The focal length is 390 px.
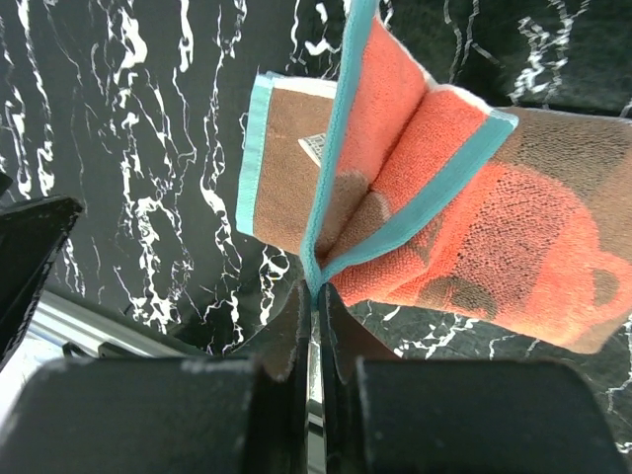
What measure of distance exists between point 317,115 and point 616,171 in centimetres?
17.1

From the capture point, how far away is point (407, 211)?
189 millimetres

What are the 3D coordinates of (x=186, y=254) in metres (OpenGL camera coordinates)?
(-0.128, -0.012, -0.370)

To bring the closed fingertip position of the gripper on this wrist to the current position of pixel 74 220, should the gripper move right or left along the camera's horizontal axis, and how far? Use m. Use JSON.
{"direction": "left", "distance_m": 0.122}

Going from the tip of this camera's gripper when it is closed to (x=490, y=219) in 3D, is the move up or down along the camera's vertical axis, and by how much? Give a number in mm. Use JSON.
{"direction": "up", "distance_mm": 31}

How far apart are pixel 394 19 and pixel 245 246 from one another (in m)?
0.21

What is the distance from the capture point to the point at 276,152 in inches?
10.77

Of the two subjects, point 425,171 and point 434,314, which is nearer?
point 425,171

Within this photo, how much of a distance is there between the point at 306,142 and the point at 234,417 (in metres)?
0.25

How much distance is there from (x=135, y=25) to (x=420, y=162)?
0.26m

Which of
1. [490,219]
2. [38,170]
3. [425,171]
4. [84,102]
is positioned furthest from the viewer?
[38,170]

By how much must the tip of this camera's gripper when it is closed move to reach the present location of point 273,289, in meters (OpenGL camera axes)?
(-0.040, -0.024, -0.193)

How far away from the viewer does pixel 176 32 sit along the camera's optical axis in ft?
0.95

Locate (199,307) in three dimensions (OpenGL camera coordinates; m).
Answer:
(-0.121, -0.067, -0.389)

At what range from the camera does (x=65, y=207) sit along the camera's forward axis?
0.609 ft

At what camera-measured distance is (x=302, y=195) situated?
0.907 feet

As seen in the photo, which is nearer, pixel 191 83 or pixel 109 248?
pixel 191 83

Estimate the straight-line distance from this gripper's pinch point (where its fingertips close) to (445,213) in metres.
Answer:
0.09

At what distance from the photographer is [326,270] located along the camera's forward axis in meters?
0.15

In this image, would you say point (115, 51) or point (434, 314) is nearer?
point (434, 314)

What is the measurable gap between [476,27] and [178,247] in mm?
300

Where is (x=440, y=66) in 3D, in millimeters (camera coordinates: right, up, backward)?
(72, 104, -229)

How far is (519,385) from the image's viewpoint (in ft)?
0.11

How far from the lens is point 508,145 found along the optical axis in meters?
0.20

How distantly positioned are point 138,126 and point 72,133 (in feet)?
0.29

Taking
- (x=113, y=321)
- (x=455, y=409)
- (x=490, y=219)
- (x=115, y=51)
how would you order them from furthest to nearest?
(x=113, y=321) > (x=115, y=51) > (x=490, y=219) > (x=455, y=409)

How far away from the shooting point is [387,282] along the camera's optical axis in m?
0.20
